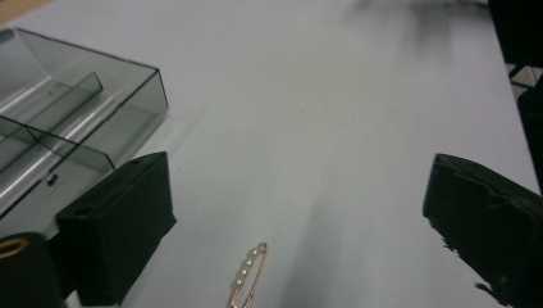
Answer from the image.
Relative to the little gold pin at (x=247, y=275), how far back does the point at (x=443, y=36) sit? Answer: approx. 0.185 meters
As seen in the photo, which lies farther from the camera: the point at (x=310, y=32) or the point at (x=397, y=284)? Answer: the point at (x=310, y=32)
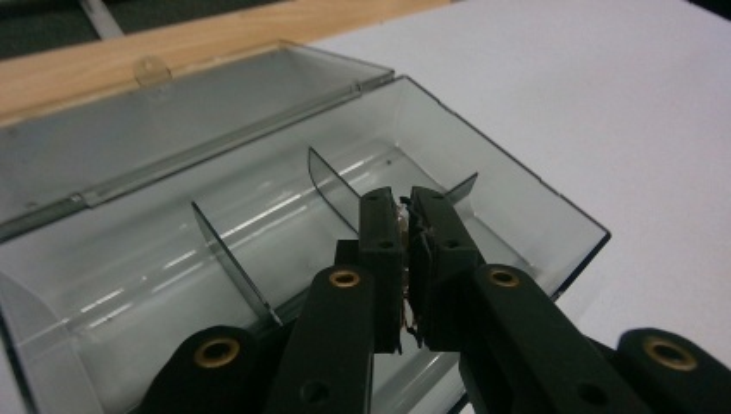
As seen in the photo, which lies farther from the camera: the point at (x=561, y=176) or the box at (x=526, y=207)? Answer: the point at (x=561, y=176)
